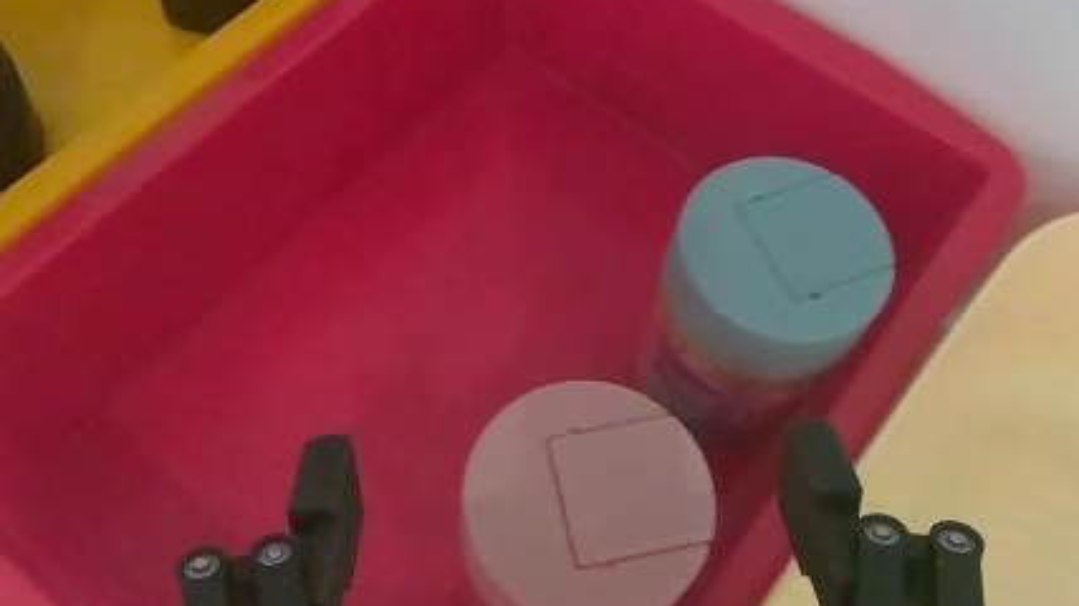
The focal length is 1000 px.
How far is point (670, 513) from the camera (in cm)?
19.0
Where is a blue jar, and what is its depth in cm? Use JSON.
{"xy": [779, 261], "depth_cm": 22.0}
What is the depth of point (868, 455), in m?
0.207
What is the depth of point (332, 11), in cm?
27.0
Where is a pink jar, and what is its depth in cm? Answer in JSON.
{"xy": [590, 513], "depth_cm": 19.0}
